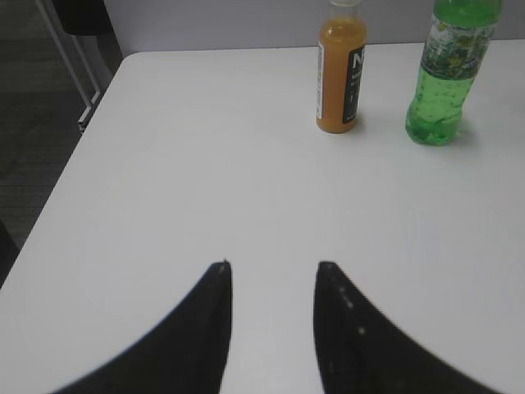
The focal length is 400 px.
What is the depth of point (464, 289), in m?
0.36
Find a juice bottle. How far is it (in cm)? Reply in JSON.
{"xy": [340, 70], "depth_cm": 43.8}
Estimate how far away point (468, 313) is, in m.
0.34
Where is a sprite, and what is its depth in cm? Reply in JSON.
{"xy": [448, 78], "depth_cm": 40.7}
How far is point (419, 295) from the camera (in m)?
0.35
